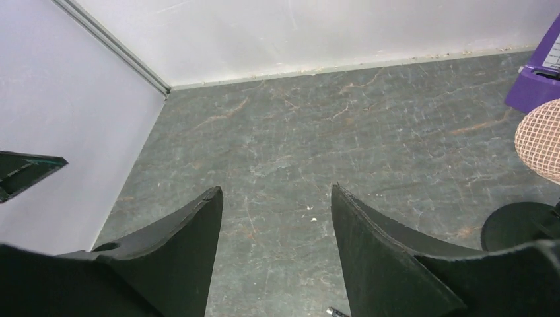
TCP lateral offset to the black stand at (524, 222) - 32.3 cm to the right.
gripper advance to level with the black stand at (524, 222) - 8.8 cm.
